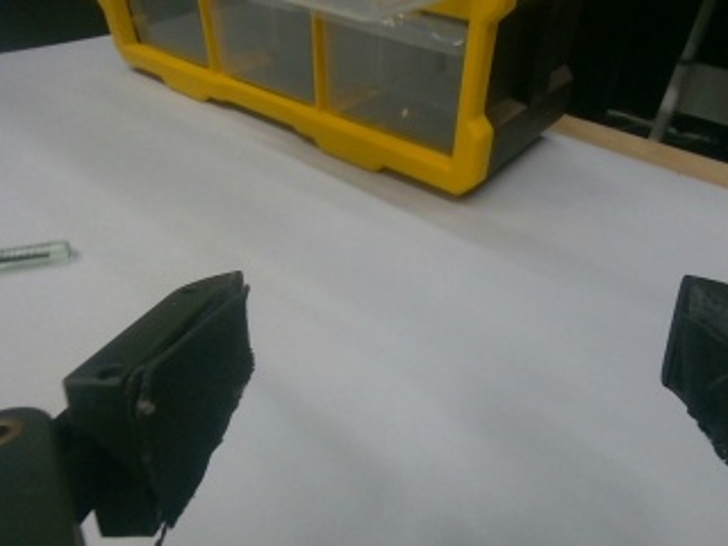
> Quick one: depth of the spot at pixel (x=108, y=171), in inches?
13.6 in
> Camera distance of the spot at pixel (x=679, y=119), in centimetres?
146.7 cm
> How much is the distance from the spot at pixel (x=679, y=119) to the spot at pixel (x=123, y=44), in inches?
62.5 in
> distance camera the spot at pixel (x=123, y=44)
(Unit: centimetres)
48.0 cm
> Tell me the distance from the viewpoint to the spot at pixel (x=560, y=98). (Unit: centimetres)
35.9 cm
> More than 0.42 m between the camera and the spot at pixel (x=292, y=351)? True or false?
False
